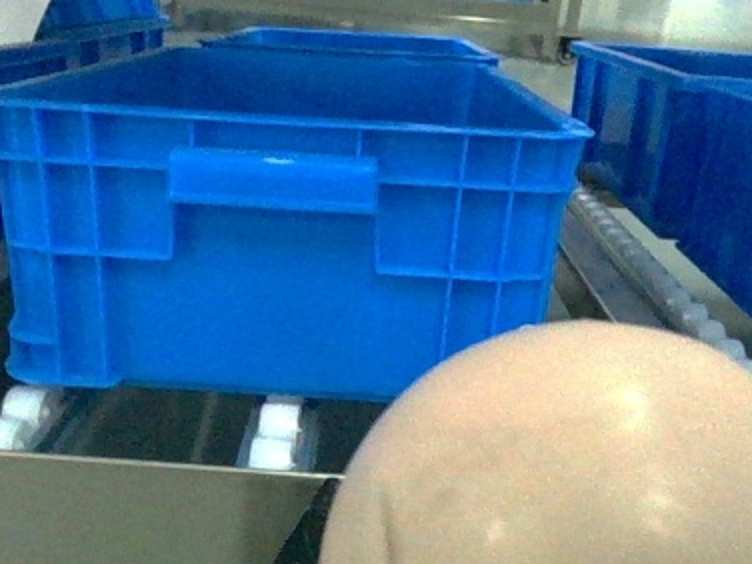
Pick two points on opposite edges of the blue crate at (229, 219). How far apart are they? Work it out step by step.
True size ≈ 29.2 cm
Edges: (5, 209), (557, 234)
Size in the image = √((557 - 5)² + (234 - 209)²) = 553 px
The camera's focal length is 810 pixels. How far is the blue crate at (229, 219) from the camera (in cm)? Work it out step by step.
Distance from the camera = focal length × true size / size in the image = 810 × 29.2 / 553 = 42.8 cm
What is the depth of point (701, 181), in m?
0.767
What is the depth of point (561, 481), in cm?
7.3
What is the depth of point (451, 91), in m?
0.801
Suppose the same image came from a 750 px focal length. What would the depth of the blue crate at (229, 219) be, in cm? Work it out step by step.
Distance from the camera = focal length × true size / size in the image = 750 × 29.2 / 553 = 39.6 cm
